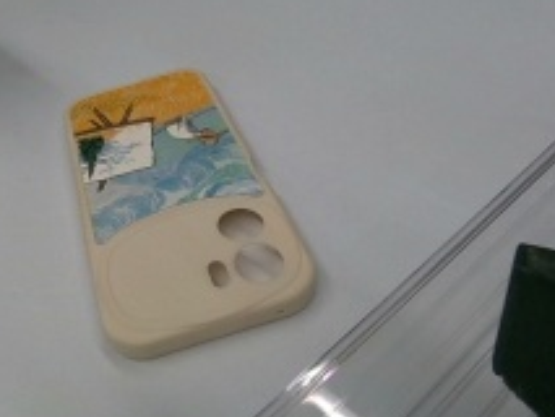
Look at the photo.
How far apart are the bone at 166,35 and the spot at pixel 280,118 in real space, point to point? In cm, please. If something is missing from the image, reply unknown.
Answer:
unknown
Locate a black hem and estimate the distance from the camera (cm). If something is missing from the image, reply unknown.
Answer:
unknown
Find any case and give the pixel. If something is missing from the image, reply unknown.
Answer:
183,209
